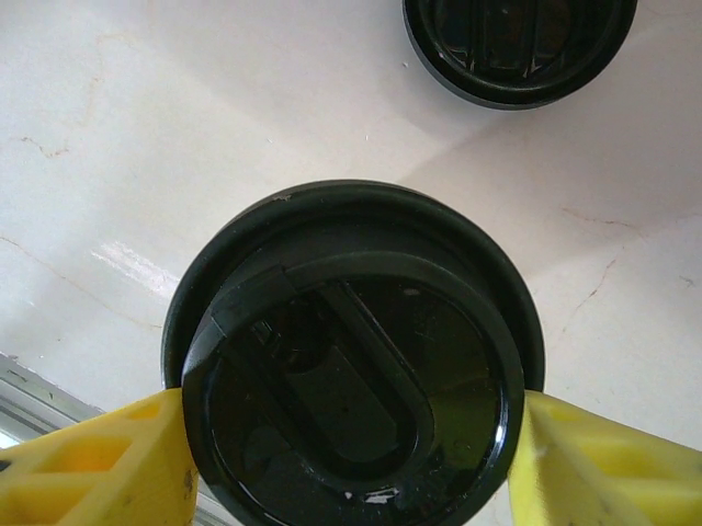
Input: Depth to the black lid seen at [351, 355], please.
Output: 7.9 centimetres or so.
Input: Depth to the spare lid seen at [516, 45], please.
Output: 17.9 centimetres or so.
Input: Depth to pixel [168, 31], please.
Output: 18.9 centimetres or so.
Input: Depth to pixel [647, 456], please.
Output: 7.0 centimetres or so.
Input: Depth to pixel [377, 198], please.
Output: 8.9 centimetres or so.
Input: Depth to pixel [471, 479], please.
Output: 8.4 centimetres or so.
